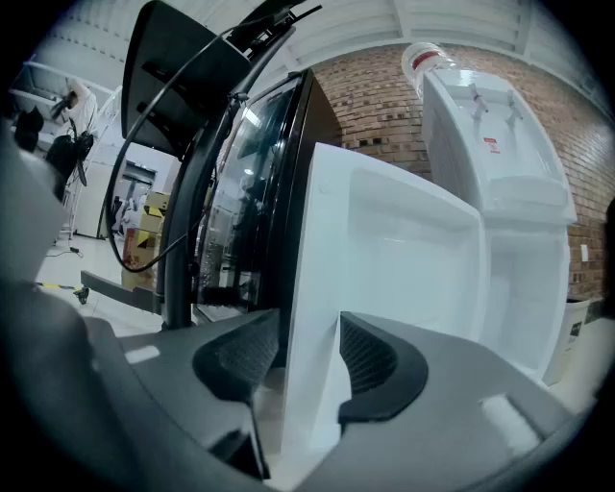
[INFO] the spot at column 321, row 233 distance from lens: 10.2 centimetres
[INFO] Distance (the spot at column 416, row 174, the spot at column 405, row 181): 61.5 centimetres
[INFO] door pixel: column 404, row 240
